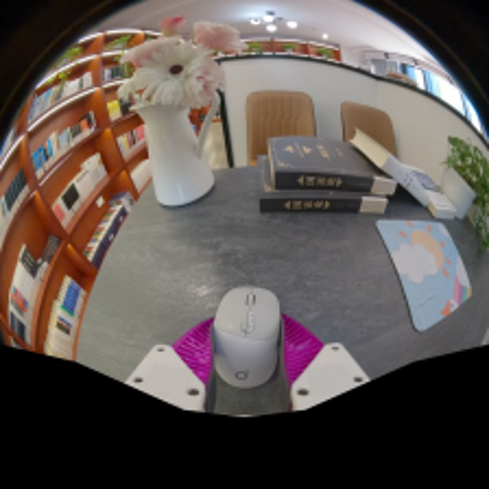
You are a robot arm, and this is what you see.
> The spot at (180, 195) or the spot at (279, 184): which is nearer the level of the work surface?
the spot at (180, 195)
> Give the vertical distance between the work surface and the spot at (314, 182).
about 2 inches
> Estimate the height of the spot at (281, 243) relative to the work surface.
about 0 inches
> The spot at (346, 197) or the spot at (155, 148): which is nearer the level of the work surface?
the spot at (346, 197)
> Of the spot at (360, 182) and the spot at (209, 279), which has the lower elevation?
the spot at (209, 279)
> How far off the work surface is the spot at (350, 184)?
about 2 inches
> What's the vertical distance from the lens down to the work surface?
about 8 inches
